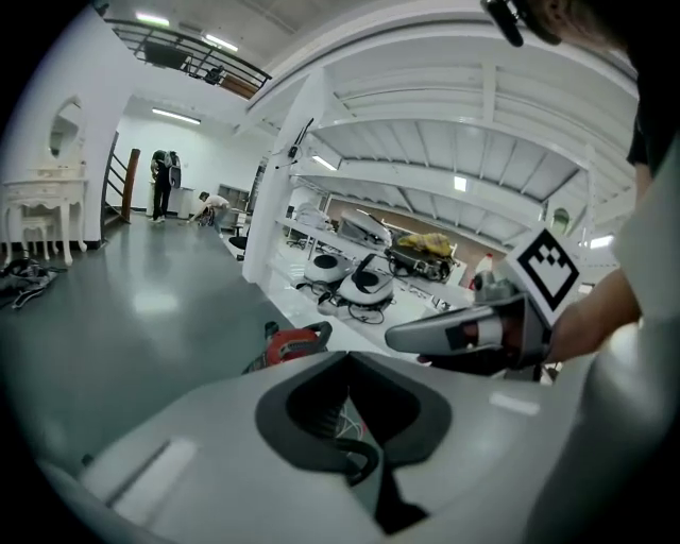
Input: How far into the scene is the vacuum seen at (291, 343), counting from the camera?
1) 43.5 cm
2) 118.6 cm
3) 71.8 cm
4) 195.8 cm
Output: 1)
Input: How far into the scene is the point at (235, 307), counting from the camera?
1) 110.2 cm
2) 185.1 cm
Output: 1)
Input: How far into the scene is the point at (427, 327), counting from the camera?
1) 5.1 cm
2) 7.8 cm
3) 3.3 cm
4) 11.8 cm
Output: 4)
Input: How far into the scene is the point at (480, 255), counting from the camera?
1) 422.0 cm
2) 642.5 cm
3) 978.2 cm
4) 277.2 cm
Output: 1)
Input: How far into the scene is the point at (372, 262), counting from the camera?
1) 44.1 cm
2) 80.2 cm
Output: 2)
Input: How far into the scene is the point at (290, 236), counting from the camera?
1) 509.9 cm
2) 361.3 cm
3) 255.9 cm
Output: 1)
